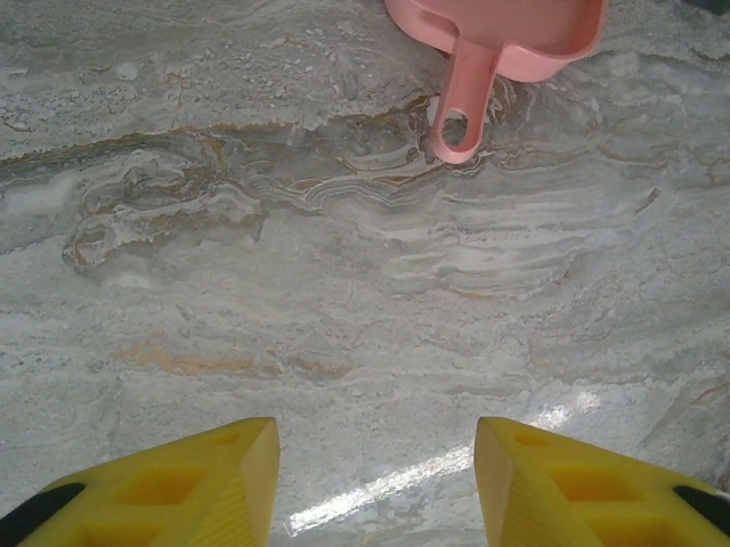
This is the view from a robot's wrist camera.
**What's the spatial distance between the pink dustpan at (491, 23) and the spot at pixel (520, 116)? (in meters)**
About 0.061 m apart.

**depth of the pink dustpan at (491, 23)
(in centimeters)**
It's roughly 27.8 cm from the lens.

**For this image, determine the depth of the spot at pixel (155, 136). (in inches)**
Approximately 9.6 in.

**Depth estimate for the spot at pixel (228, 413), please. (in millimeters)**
241 mm from the camera.

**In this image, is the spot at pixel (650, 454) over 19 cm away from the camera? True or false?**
true

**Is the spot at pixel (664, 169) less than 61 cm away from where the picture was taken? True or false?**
true

